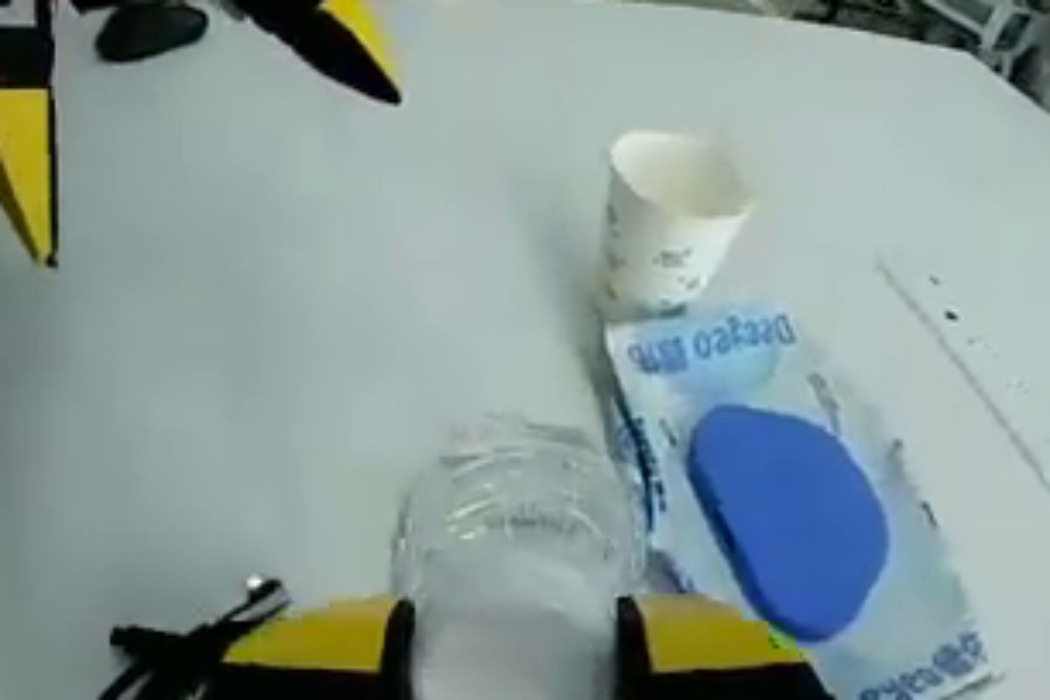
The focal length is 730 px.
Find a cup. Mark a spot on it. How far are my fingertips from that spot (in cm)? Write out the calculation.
Where the fingertips would meet: at (557, 576), depth ≈ 12.8 cm
Cup: at (670, 265), depth ≈ 33.0 cm
Forward = object depth - fingertip depth = 33.0 - 12.8 = 20.2 cm
Right of the fingertips ≈ 6.9 cm
Down from the fingertips ≈ -6.2 cm
Total distance = sqrt(forward^2 + right^2 + down^2) = sqrt(20.2^2 + 6.9^2 + (-6.2)^2) = 22.2 cm
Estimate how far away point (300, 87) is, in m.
0.532
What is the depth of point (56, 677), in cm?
19.8
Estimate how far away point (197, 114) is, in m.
0.486
